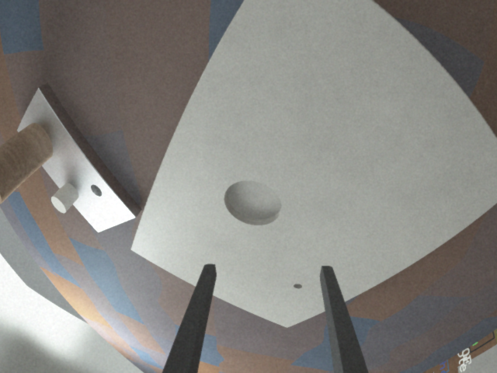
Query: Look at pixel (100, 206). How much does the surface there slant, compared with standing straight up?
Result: 90 degrees
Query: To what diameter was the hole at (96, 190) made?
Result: 1.1 cm
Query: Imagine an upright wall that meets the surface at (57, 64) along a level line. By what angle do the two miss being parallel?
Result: 90 degrees
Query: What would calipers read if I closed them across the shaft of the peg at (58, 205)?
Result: 1.6 cm
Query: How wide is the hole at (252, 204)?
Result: 2.9 cm
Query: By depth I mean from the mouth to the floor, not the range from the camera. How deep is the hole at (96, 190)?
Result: 0.4 cm
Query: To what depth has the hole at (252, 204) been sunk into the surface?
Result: 0.5 cm
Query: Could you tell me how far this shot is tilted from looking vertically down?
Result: 40 degrees
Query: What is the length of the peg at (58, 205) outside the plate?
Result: 1.7 cm
